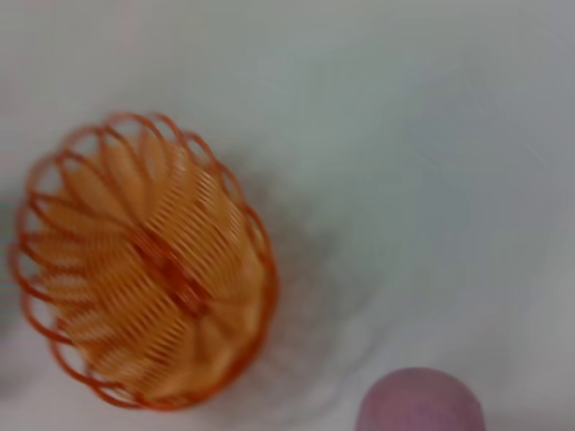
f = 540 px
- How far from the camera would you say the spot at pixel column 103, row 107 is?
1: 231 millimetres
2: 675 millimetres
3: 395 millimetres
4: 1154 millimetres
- 3
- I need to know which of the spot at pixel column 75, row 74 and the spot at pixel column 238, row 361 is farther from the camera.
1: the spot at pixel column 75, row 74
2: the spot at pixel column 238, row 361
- 1
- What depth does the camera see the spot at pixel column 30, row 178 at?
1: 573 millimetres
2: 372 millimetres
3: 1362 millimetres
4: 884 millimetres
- 2
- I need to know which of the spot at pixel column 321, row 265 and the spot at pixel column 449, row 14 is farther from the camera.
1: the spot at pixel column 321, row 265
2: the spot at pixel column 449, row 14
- 2
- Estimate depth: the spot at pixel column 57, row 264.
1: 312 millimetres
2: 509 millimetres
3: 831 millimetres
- 1
